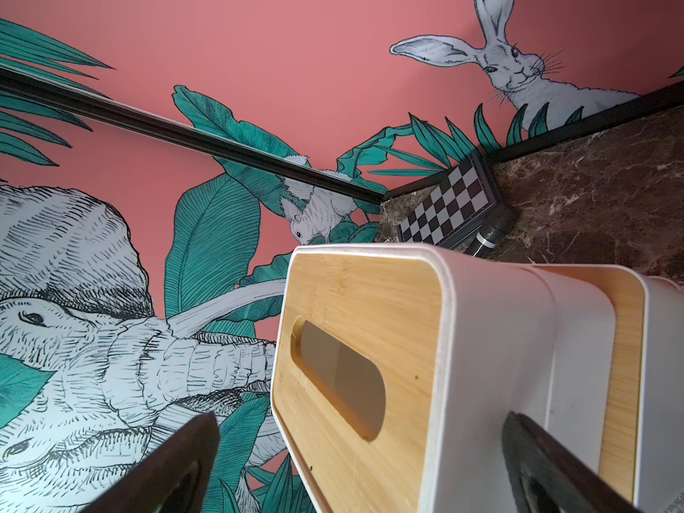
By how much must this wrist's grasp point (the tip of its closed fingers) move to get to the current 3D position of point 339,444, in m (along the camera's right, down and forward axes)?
(-0.006, 0.029, 0.038)

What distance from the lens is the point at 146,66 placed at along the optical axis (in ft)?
1.633

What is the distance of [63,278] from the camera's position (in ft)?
1.939

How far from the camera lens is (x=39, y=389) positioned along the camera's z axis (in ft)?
1.874

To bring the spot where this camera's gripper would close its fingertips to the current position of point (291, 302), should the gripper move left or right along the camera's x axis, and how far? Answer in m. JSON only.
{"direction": "left", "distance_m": 0.042}

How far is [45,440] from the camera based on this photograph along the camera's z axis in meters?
0.574

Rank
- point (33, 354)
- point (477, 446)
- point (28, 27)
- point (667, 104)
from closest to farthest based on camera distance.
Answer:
point (477, 446), point (667, 104), point (28, 27), point (33, 354)

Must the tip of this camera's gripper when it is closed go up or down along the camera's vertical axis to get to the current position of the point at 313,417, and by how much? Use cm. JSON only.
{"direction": "down", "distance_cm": 3.0}

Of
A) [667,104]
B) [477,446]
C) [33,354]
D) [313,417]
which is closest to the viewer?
[477,446]

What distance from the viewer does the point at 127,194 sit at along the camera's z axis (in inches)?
25.29

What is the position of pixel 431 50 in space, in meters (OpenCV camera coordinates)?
(0.113, -0.243, 0.363)

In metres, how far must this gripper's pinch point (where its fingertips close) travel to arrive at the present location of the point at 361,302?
0.048

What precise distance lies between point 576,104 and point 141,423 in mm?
978

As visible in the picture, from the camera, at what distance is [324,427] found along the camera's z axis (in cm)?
14.7

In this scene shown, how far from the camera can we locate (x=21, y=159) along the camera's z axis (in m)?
0.573

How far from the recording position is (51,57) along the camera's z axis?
51.4 cm

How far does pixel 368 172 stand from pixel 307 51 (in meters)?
0.370

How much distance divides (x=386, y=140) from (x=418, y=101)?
0.128m

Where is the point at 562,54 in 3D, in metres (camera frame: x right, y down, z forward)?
(0.261, -0.222, 0.332)

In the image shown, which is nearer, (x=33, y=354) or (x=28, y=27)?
(x=28, y=27)

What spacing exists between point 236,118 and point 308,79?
218mm

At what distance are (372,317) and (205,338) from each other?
0.693 metres

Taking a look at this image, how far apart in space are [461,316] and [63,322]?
2.555 feet

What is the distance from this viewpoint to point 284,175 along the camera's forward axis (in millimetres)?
794

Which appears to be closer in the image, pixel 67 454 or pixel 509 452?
pixel 509 452

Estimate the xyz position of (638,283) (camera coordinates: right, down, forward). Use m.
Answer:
(0.144, 0.012, 0.131)

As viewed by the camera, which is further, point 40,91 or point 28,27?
point 40,91
